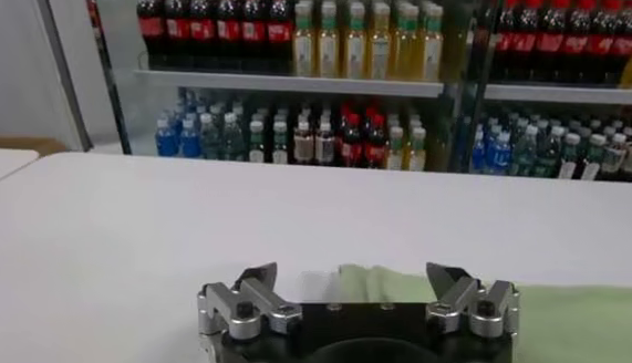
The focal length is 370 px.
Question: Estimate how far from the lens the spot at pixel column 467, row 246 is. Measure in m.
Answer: 0.296 m

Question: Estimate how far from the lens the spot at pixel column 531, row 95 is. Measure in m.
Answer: 1.016 m

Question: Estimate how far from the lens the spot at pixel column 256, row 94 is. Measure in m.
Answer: 1.323 m

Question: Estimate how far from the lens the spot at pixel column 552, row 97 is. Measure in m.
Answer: 1.015 m

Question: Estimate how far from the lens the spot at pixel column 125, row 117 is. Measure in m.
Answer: 1.077 m

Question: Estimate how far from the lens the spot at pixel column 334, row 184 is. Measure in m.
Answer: 0.372 m

